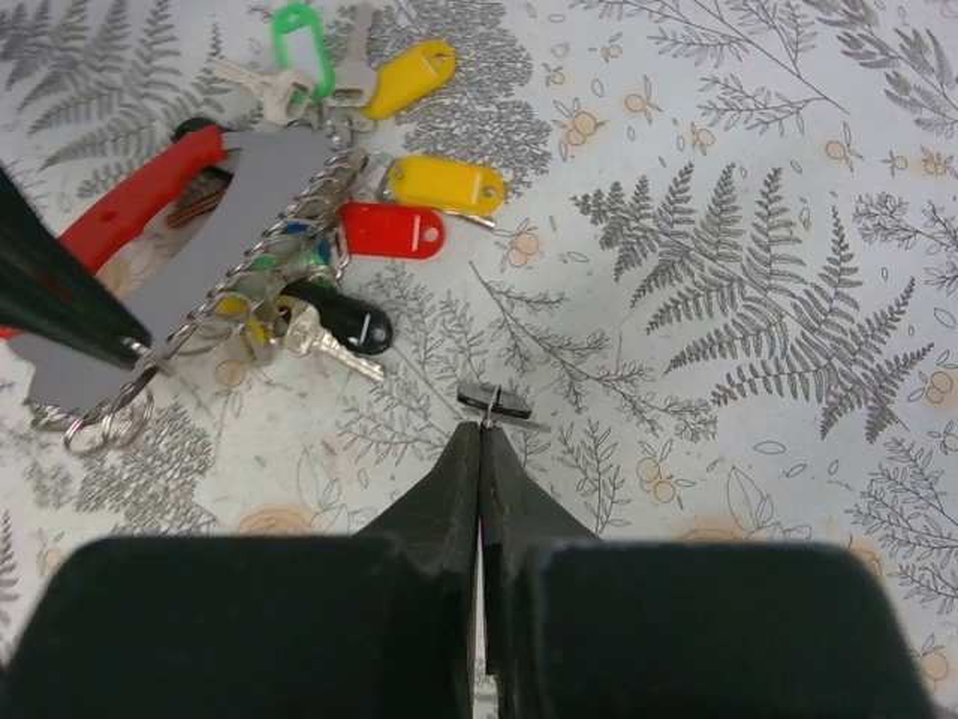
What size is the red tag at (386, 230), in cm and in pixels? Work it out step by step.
True span ≈ 4.1 cm
Edges: (345, 228), (444, 234)
Span in the image = sqrt((444 - 345)^2 + (234 - 228)^2) = 99 px
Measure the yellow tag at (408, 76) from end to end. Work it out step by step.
True span ≈ 4.4 cm
Edges: (370, 100), (453, 50)
Span in the image = sqrt((453 - 370)^2 + (100 - 50)^2) = 97 px
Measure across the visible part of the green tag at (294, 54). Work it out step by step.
True span ≈ 2.2 cm
Edges: (277, 59), (326, 47)
Span in the image = sqrt((326 - 277)^2 + (59 - 47)^2) = 50 px
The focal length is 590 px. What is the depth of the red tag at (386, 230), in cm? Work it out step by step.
Depth = focal length * true span / span in the image = 590 * 4.1 / 99 = 24.4 cm
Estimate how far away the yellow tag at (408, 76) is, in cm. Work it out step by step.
Depth = focal length * true span / span in the image = 590 * 4.4 / 97 = 26.8 cm
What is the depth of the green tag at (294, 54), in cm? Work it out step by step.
Depth = focal length * true span / span in the image = 590 * 2.2 / 50 = 26.0 cm
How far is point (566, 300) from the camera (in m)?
0.242
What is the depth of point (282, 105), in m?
0.257
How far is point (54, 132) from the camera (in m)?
0.258
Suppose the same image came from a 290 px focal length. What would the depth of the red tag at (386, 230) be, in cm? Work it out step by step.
Depth = focal length * true span / span in the image = 290 * 4.1 / 99 = 12.0 cm
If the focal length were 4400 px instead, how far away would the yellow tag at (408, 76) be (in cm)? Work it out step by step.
Depth = focal length * true span / span in the image = 4400 * 4.4 / 97 = 199.6 cm
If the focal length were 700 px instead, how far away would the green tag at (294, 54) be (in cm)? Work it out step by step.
Depth = focal length * true span / span in the image = 700 * 2.2 / 50 = 30.8 cm
